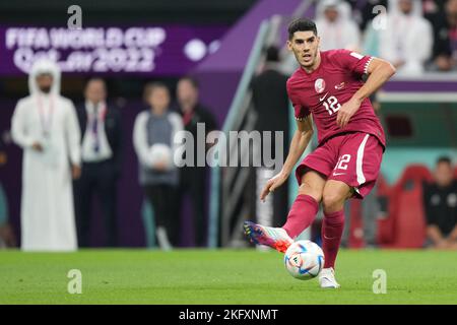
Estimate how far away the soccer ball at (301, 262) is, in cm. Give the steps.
Edge pixels: (303, 239), (303, 280)
Physical size: about 28.2 cm
Size in pixels = 280 - 239 = 41 px
Focal length: about 1310 px
Distance from the camera = focal length * physical size / size in pixels = 1310 * 28.2 / 41 = 901.0 cm
